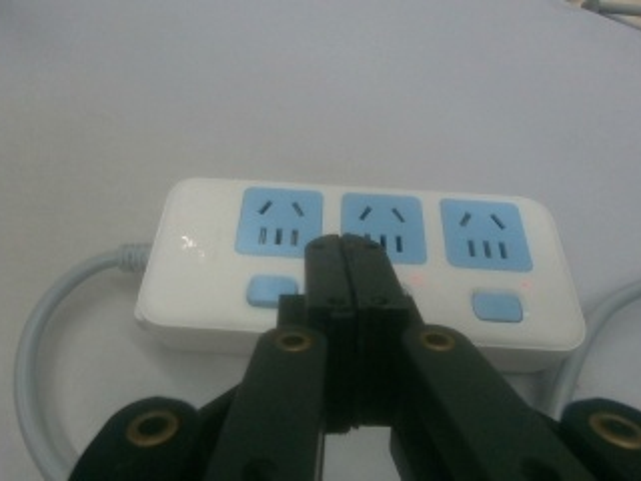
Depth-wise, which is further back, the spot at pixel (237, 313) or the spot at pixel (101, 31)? My answer is the spot at pixel (101, 31).
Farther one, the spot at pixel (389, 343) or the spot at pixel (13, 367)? The spot at pixel (13, 367) is the farther one.
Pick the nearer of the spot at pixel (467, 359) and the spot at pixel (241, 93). That would be the spot at pixel (467, 359).
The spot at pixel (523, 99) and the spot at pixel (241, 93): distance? I get 18 cm.
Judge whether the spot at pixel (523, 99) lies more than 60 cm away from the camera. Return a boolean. False
